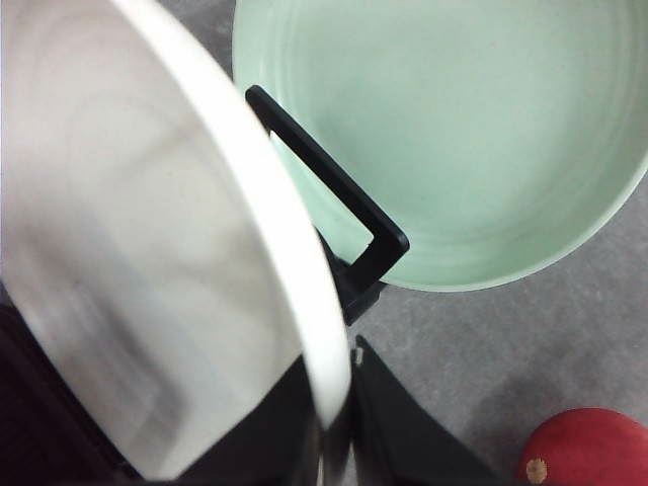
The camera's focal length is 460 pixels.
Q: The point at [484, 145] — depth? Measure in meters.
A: around 0.218 meters
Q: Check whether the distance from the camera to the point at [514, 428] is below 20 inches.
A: yes
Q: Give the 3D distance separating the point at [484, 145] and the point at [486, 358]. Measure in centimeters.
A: around 12.9 centimeters
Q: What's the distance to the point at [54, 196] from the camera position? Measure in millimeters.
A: around 172 millimeters
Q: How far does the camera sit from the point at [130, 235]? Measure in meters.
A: around 0.158 meters
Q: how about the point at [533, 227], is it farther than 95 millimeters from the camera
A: yes
